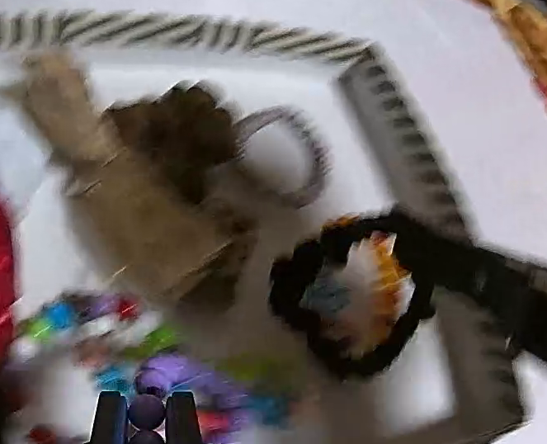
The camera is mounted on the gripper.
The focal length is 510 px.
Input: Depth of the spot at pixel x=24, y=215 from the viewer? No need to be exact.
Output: 19 cm
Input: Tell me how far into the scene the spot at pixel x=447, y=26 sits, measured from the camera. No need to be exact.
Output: 45 cm
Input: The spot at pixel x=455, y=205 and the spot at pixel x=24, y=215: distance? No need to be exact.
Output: 21 cm
